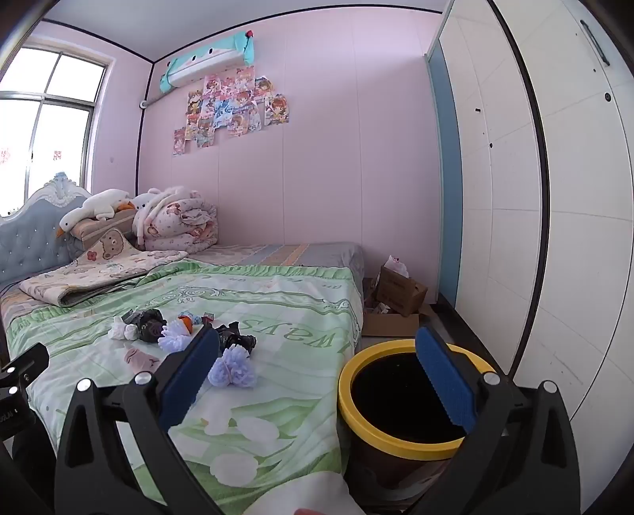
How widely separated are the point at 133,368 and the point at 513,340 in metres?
1.128

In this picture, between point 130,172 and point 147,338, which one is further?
point 130,172

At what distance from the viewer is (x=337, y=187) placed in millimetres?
1758

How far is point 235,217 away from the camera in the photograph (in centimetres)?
194.7

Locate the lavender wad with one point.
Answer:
(232, 370)

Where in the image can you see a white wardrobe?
(535, 218)

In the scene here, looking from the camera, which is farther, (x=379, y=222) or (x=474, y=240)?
(x=379, y=222)

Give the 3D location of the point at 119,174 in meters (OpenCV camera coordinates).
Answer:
(-2.114, -0.876, 1.811)

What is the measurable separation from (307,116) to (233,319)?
169.8cm

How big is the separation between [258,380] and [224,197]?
189.3 cm

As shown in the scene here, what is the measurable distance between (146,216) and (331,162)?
4.775ft

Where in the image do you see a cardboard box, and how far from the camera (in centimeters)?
[400,293], 148.9 centimeters

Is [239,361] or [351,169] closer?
[239,361]

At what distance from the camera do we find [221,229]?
78.39 inches

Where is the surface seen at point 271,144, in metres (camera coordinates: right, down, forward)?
(-0.378, -0.906, 1.774)

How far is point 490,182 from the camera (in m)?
0.882

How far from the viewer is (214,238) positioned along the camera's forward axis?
6.337 ft

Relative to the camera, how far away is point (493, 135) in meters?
0.773

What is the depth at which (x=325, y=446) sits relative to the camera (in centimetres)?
21.3

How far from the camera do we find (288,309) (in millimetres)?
605
